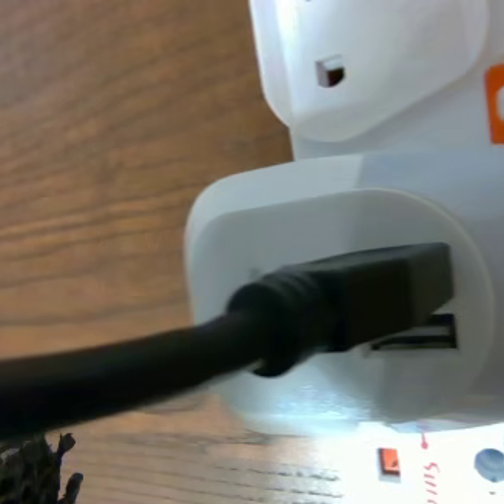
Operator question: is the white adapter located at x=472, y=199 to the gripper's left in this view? No.
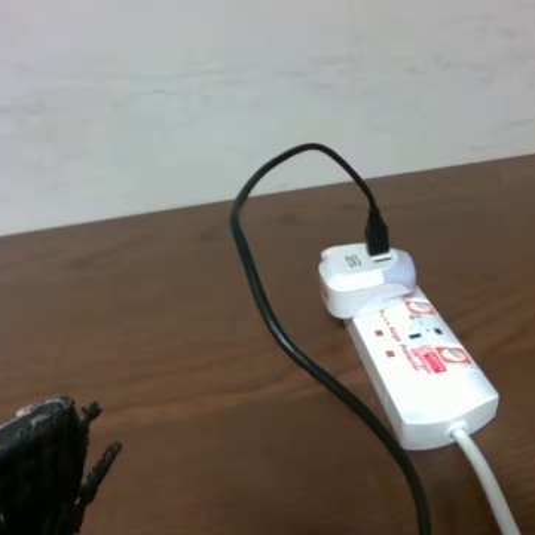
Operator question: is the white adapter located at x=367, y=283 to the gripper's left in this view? No.
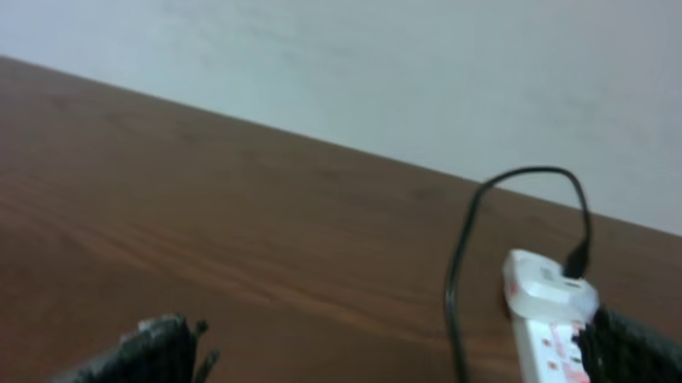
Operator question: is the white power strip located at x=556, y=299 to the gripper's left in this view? No.
